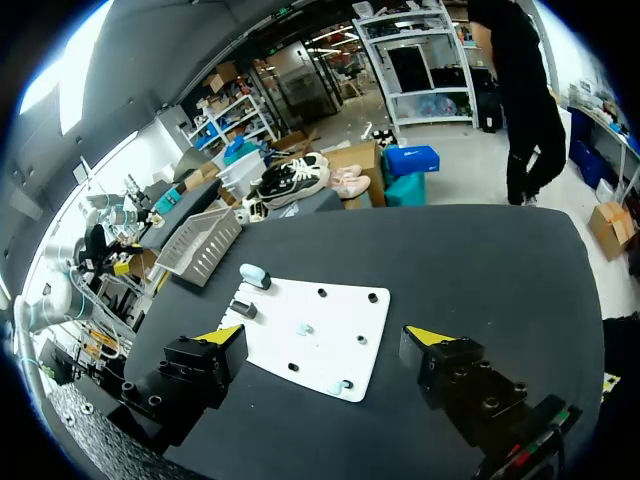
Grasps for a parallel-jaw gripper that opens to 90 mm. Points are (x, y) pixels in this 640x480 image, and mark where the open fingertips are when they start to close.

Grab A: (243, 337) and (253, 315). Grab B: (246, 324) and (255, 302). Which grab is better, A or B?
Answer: B

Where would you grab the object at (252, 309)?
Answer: [[243, 301], [250, 323]]

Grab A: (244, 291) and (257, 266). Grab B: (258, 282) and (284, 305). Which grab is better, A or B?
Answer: A

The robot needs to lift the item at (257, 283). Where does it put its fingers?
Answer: [[253, 291], [264, 267]]

